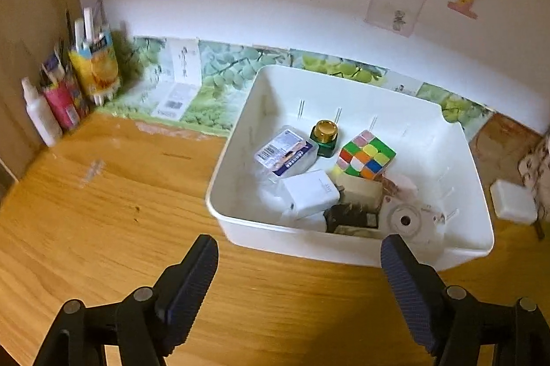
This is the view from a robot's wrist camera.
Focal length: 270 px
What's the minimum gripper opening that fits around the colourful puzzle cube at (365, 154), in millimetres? 56 millimetres
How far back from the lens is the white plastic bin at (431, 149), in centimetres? 42.0 centimetres
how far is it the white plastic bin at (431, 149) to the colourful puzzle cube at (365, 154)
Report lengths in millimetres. 172 millimetres
